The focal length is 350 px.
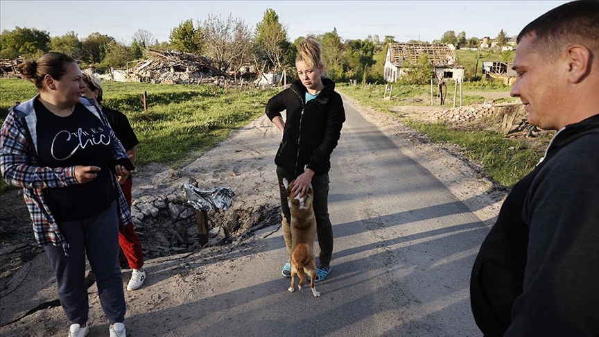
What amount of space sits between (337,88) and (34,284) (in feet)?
144

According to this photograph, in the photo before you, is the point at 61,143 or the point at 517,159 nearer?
the point at 61,143

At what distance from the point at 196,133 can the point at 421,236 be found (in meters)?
8.68

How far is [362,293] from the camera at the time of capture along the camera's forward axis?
11.8ft

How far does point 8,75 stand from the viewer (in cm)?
4175

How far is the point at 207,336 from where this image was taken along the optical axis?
3039mm

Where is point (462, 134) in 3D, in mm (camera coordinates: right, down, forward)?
(5365, -1133, 11688)

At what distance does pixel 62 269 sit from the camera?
2.81m

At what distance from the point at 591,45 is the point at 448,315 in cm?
283

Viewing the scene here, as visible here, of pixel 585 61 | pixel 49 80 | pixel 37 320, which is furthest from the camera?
pixel 37 320

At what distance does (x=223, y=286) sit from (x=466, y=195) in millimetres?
4643

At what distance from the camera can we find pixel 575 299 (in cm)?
94

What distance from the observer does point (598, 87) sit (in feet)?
3.46

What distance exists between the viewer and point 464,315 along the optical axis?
3.24 metres

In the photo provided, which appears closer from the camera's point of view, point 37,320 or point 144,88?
point 37,320

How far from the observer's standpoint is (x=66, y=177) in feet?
8.25

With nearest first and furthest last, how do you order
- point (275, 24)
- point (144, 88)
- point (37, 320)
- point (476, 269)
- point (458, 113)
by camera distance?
point (476, 269) → point (37, 320) → point (458, 113) → point (144, 88) → point (275, 24)

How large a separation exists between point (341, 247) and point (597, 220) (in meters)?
3.73

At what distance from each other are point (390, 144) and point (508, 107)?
5714 millimetres

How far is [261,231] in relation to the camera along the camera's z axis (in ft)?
16.5

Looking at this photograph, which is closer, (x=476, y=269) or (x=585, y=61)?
(x=585, y=61)

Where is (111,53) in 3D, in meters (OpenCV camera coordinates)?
(-30.43, -18.66, 57.25)

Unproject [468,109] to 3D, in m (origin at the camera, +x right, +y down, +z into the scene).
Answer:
(7.43, -2.58, 15.58)
